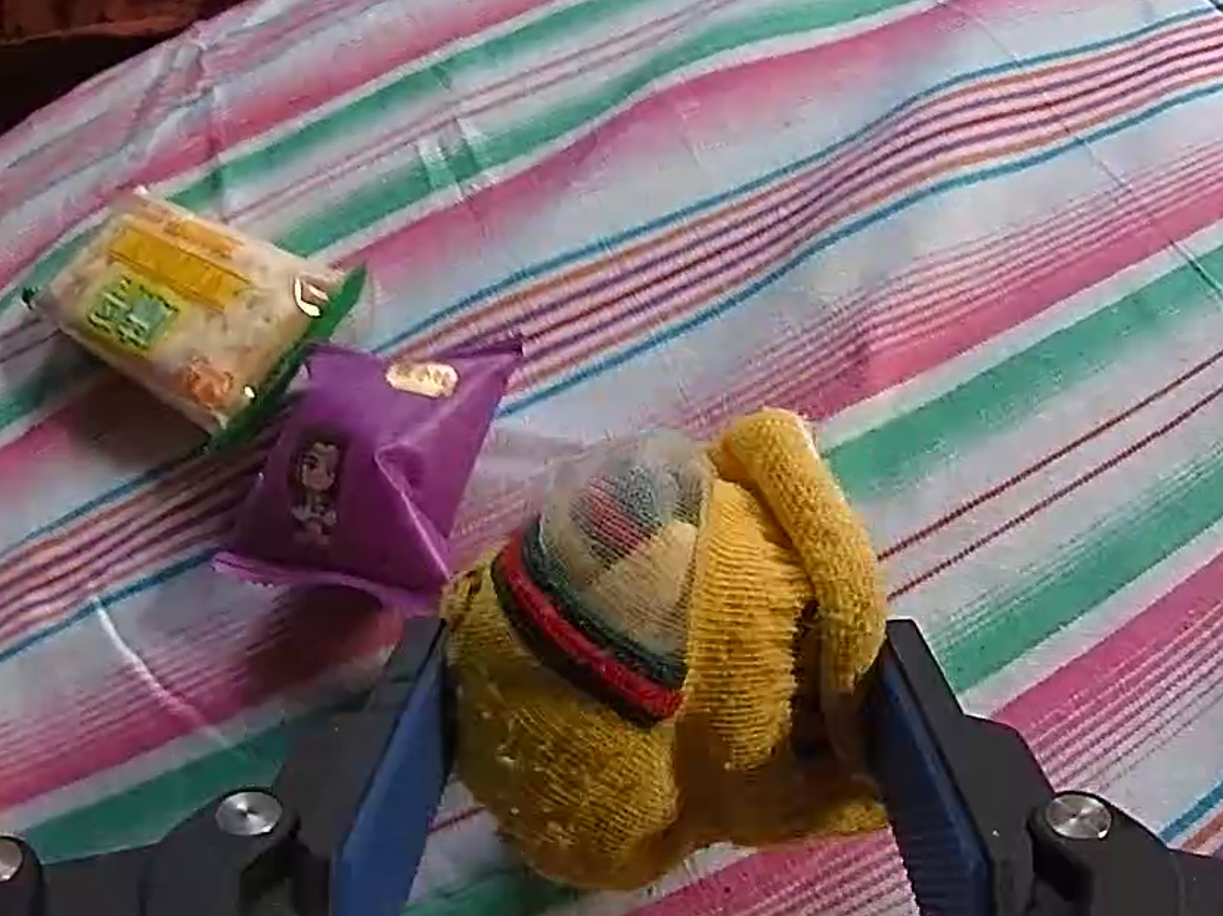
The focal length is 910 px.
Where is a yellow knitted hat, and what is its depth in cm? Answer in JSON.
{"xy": [658, 661], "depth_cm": 10.1}
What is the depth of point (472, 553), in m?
0.19
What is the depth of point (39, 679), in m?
0.18
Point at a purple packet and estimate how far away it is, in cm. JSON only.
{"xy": [354, 496], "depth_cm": 16.7}
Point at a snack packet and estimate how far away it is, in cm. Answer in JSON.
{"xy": [183, 303], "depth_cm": 21.1}
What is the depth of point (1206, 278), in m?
0.20
